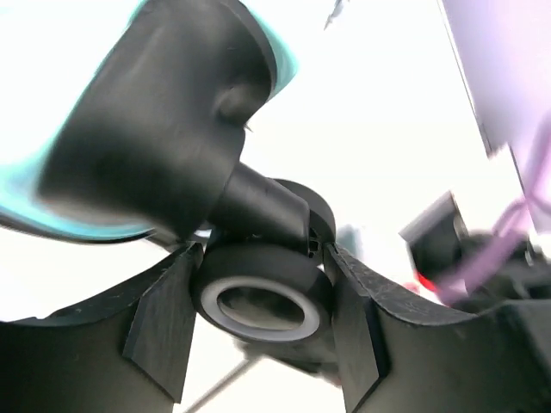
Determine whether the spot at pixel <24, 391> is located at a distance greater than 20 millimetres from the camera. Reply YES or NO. YES
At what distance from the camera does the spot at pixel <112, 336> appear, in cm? about 6.7 centimetres
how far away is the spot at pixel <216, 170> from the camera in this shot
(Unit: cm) about 11.0 centimetres
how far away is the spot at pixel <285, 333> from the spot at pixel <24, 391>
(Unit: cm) about 10.2 centimetres
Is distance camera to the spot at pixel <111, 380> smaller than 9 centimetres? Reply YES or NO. YES
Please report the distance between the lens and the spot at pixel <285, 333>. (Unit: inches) about 5.5 inches
